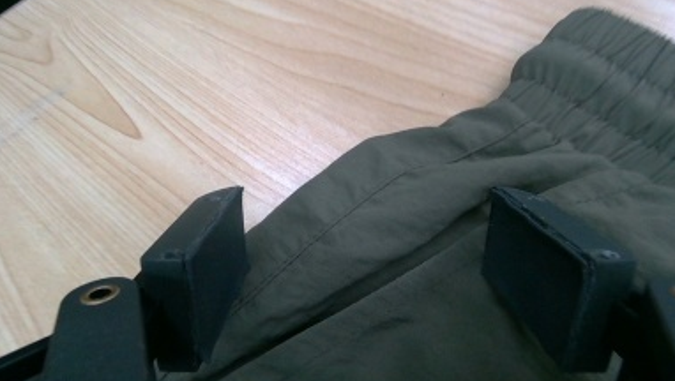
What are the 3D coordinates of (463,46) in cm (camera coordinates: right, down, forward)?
(5.1, -5.8, 15.4)

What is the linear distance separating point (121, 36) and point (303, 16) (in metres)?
0.089

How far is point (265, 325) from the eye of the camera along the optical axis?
96 mm

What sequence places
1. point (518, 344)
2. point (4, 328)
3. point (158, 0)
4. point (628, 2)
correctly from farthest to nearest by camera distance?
1. point (158, 0)
2. point (628, 2)
3. point (4, 328)
4. point (518, 344)

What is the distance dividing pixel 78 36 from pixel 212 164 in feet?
0.369

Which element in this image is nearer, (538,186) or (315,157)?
(538,186)

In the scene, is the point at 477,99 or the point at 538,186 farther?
the point at 477,99

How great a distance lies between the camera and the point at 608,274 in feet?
0.206

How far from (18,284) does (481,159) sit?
0.529ft

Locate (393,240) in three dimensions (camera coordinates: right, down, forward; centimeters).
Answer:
(1.5, 1.3, 10.0)

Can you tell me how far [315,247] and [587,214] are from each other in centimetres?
7.2

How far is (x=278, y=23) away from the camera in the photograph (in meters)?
0.172

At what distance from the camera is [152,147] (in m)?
0.150

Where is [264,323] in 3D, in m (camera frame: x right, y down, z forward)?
(-0.018, 0.034, 0.096)

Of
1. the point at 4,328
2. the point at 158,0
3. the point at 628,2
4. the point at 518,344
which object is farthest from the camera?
the point at 158,0

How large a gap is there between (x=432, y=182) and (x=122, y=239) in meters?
0.108

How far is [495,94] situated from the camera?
138 mm

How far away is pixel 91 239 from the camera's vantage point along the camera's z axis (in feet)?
0.446

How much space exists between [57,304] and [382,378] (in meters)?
0.111

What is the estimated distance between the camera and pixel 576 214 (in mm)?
101

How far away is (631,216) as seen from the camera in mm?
99

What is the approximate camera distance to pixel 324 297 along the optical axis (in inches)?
3.83

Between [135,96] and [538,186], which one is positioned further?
[135,96]
